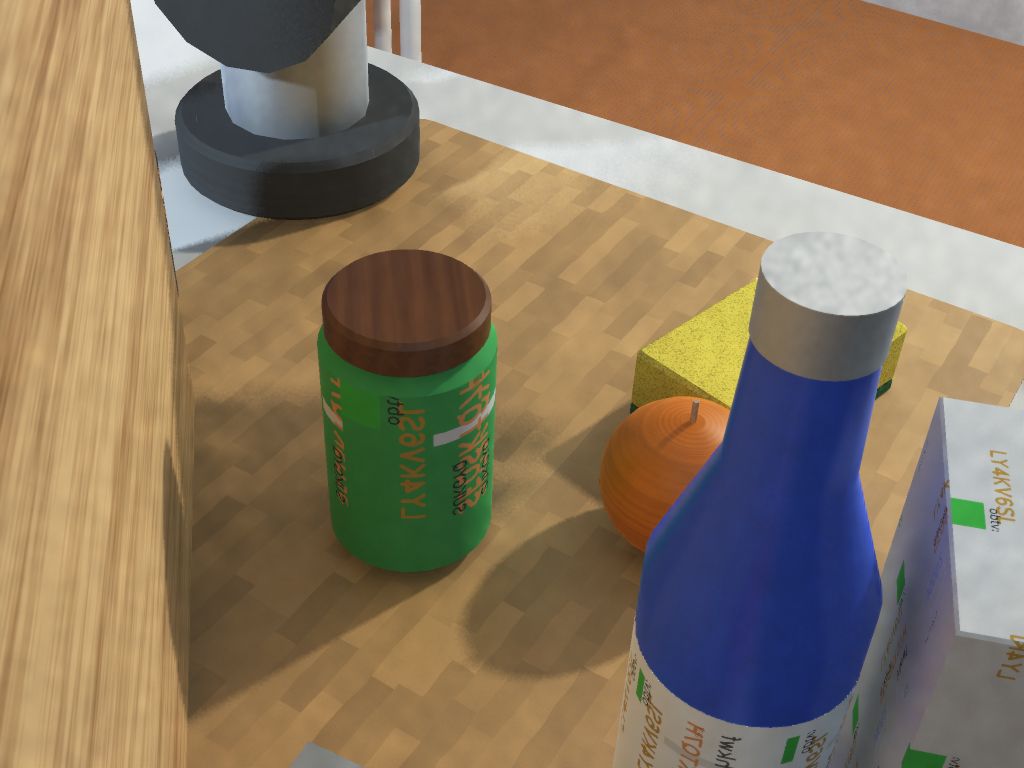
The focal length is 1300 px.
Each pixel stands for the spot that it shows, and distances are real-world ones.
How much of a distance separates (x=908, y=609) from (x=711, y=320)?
25.7cm

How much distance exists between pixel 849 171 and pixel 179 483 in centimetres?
187.1

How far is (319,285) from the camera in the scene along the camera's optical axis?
2.130 feet

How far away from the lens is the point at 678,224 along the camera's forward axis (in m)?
0.70

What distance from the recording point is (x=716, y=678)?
12.30 inches

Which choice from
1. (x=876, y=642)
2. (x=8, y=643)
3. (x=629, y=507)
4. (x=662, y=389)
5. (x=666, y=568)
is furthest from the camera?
(x=662, y=389)

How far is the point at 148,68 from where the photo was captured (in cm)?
82.6

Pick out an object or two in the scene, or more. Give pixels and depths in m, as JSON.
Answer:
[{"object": "bottle", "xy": [771, 533], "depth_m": 0.293}]

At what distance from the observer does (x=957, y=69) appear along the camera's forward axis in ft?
8.16

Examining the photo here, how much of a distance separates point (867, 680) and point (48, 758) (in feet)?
0.78

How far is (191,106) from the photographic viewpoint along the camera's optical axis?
0.71 m

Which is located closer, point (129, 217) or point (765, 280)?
point (765, 280)

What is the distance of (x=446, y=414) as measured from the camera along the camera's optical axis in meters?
0.45

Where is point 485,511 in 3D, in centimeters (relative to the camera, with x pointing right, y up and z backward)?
(-1.0, -5.0, -50.5)

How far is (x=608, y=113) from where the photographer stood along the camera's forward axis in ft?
7.56

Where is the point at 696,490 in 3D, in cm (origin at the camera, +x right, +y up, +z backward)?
(4.4, -2.6, -31.1)

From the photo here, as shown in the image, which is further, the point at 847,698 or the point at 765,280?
the point at 847,698

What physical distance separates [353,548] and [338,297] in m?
0.11
